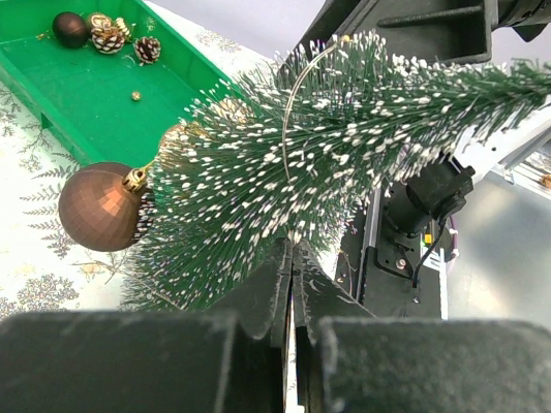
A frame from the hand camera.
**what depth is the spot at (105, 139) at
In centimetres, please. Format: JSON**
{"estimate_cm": 52.8}

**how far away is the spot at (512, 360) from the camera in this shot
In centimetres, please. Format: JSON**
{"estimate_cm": 3.1}

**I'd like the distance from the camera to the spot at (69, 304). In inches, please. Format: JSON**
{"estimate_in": 15.9}

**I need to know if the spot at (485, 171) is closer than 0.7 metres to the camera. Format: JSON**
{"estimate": true}

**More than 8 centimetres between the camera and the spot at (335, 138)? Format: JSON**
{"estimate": true}

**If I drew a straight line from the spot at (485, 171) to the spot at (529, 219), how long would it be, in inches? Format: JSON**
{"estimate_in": 14.4}

